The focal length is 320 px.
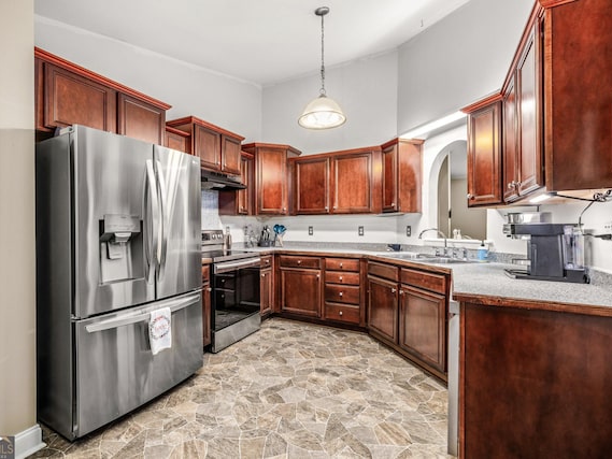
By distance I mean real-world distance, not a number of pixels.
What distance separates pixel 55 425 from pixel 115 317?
692mm

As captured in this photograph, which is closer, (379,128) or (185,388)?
(185,388)

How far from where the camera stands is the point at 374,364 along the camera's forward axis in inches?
114

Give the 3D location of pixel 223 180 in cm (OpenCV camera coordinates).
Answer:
(-93, -55, 347)

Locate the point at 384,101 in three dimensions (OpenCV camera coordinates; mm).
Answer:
(1017, -1673, 4180)

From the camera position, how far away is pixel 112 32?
3053 millimetres

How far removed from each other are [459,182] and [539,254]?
2.01 m

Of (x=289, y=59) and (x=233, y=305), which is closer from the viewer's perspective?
(x=233, y=305)

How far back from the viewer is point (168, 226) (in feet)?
7.25

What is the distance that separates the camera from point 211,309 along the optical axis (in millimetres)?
2984

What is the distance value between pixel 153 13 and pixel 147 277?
8.39ft

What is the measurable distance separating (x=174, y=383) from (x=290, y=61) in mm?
3938

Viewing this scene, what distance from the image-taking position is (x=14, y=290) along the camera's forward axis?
5.35ft

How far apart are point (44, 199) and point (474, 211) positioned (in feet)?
12.6

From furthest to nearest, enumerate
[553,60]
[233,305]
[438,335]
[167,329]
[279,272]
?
[279,272], [233,305], [438,335], [167,329], [553,60]

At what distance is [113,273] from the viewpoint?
1.91 m

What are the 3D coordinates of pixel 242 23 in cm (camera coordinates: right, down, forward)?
(-66, -214, 323)

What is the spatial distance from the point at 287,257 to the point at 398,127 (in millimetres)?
2172

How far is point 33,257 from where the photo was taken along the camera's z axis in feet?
5.63

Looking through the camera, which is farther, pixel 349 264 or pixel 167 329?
pixel 349 264

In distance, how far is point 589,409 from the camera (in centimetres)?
136

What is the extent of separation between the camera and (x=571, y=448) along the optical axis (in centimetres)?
139

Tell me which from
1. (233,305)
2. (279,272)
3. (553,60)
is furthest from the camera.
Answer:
(279,272)
